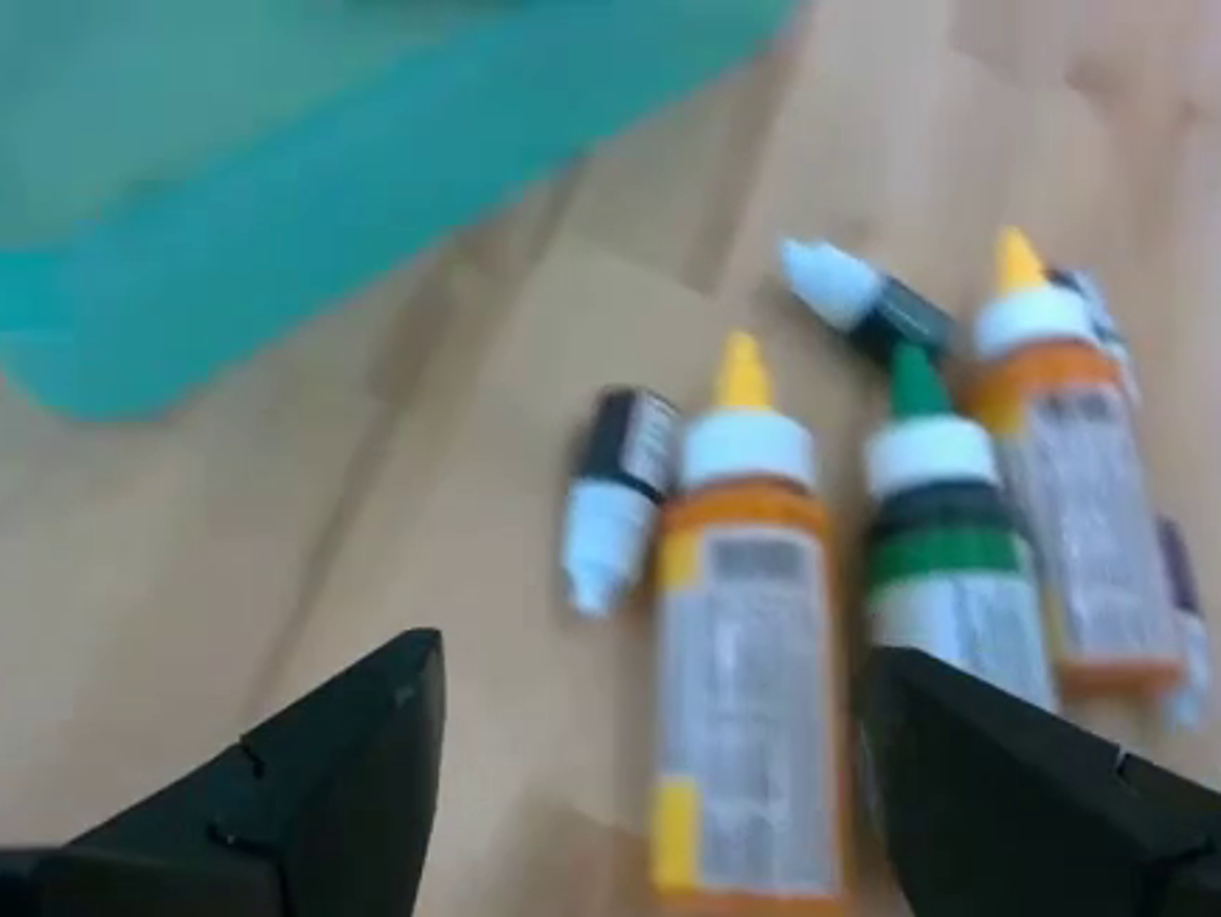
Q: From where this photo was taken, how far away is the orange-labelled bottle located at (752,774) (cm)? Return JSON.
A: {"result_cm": 15.7}
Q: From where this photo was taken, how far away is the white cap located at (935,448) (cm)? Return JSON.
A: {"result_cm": 19.6}
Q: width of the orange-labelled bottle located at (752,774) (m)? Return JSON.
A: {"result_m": 0.033}
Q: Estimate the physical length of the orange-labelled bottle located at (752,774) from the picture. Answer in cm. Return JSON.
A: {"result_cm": 11.8}
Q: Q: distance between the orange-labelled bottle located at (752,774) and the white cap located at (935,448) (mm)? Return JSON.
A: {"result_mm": 85}
